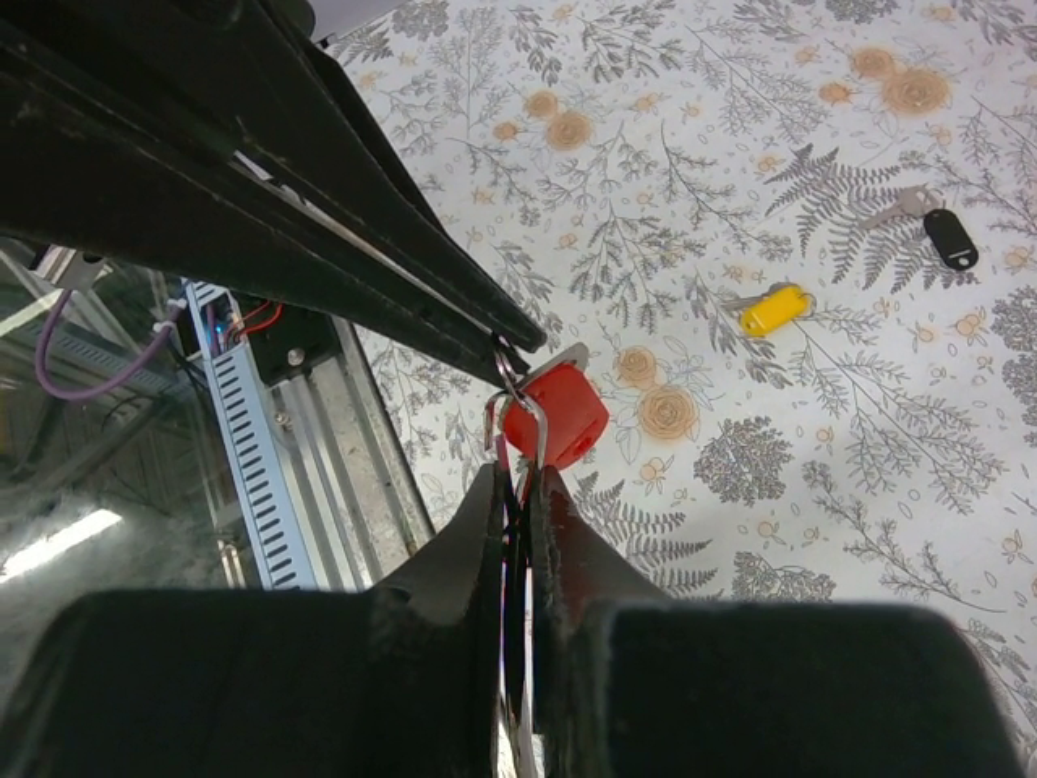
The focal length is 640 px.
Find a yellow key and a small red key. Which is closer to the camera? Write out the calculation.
Yellow key: pixel (789, 300), depth: about 43.6 cm
Small red key: pixel (574, 409), depth: about 14.8 cm
Compare the depths: 14.8 < 43.6
Answer: small red key
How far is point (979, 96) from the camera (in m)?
0.460
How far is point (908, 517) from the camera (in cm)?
38.2
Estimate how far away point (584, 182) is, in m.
0.512
